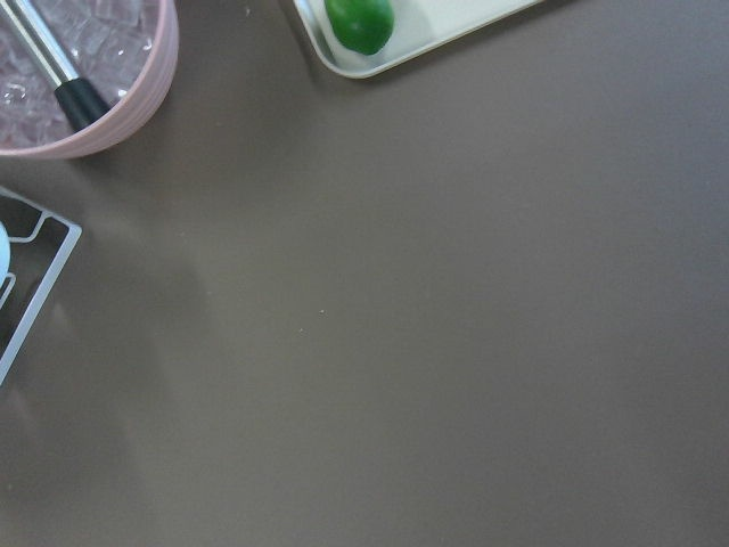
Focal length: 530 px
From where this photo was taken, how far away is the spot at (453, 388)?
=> Roughly 0.406 metres.
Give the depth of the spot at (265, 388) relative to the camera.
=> Roughly 0.412 metres.
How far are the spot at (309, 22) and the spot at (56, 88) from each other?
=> Roughly 0.197 metres.
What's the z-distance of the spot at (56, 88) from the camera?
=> Roughly 0.392 metres.
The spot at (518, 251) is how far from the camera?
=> Roughly 0.410 metres.
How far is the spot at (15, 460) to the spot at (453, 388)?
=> Roughly 0.351 metres.
